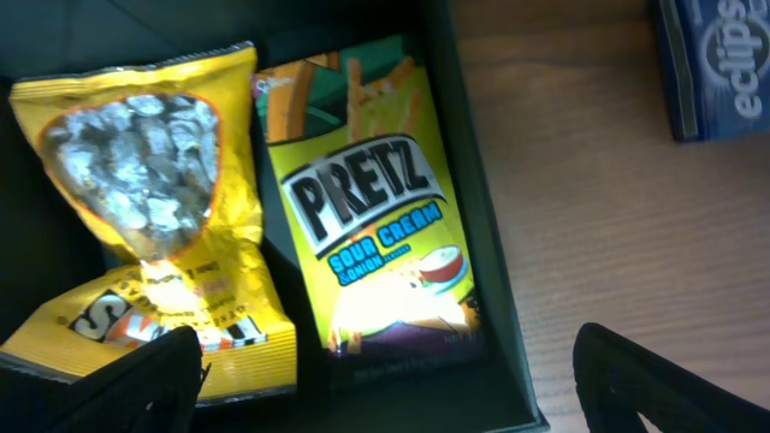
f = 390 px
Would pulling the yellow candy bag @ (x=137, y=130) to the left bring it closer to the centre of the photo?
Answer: no
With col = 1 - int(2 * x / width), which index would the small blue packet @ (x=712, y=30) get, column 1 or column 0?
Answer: column 0
